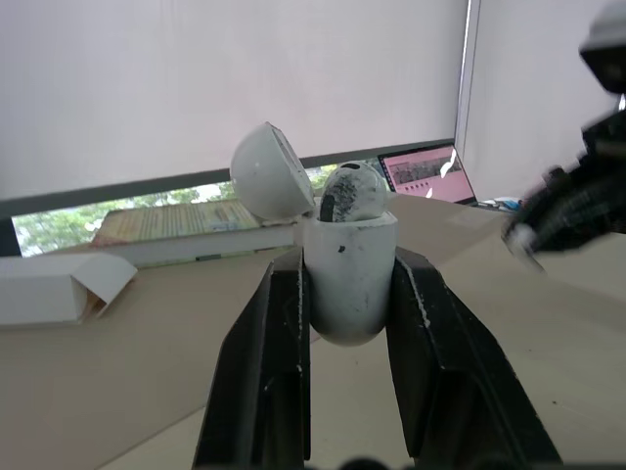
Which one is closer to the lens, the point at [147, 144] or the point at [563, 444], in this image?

the point at [563, 444]

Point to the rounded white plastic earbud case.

[346, 285]

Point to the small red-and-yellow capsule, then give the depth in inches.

can't see any small red-and-yellow capsule

